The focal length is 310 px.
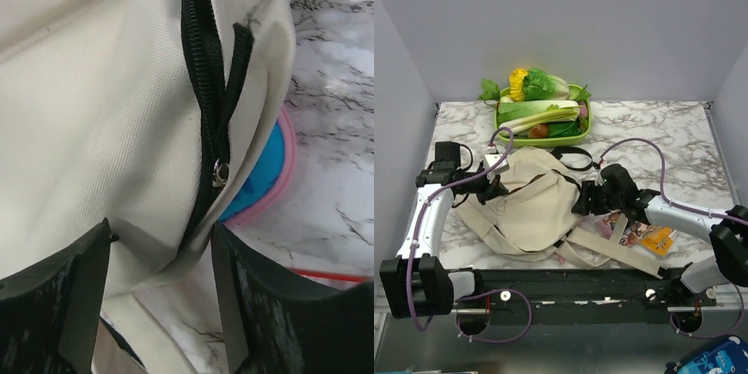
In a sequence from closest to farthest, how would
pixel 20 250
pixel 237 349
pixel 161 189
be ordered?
pixel 237 349, pixel 161 189, pixel 20 250

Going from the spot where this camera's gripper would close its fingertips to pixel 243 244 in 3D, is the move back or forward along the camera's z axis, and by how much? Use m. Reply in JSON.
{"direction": "back", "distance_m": 0.037}

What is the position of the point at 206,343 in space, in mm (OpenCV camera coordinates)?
(15, 120, 234)

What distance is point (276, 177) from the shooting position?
0.156 m

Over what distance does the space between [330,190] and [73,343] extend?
149 mm

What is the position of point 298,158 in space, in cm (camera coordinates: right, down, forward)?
(6.4, -1.7, 18.1)

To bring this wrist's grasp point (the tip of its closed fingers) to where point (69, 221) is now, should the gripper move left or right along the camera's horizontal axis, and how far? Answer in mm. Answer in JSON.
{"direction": "left", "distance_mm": 46}

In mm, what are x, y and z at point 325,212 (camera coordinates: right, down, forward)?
(79, 15, 178)

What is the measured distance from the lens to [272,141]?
0.154 m

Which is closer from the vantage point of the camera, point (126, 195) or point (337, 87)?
point (126, 195)

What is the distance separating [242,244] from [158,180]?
47 mm

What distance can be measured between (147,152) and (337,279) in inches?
5.25

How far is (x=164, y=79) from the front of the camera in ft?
0.421

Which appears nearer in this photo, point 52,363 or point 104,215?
point 52,363

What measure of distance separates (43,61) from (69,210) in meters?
0.098

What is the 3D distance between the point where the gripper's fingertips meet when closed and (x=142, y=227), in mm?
9

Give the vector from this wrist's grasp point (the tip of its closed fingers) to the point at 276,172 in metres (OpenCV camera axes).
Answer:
(0.058, -0.028, 0.007)

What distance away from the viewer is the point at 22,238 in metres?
0.192

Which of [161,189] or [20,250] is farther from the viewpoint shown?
[20,250]

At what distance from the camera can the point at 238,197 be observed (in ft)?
0.518

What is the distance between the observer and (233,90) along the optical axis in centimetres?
11.7

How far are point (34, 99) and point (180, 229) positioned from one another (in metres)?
0.127

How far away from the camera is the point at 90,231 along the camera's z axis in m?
0.128

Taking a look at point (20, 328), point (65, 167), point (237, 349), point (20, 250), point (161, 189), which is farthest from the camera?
point (20, 250)

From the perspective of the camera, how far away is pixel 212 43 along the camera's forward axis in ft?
0.395

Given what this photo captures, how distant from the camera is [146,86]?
132 mm

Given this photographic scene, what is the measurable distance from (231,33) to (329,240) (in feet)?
0.417
